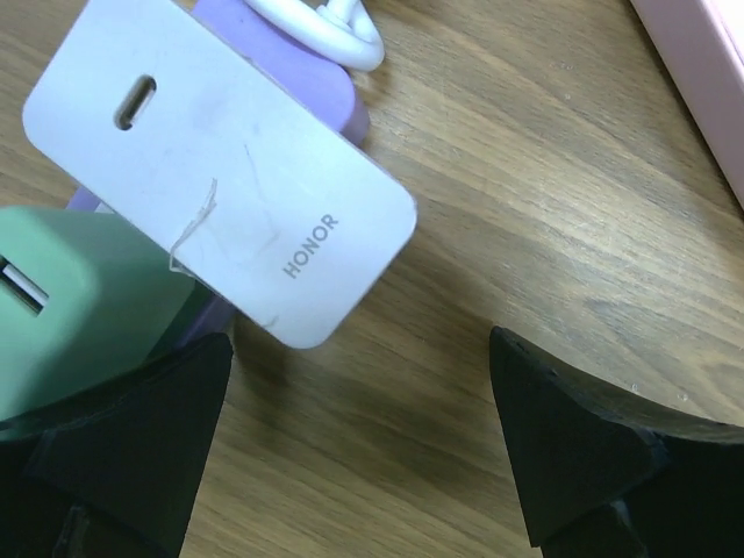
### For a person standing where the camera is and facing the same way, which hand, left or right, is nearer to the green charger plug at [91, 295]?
left

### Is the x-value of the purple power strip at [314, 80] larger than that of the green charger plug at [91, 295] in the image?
yes

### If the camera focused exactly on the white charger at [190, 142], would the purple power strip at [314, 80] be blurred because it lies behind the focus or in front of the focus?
behind the focus

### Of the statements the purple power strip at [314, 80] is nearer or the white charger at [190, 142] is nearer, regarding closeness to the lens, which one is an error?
the purple power strip is nearer

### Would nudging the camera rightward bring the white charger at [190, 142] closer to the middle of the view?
no

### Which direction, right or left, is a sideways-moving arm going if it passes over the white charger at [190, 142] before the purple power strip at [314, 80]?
right

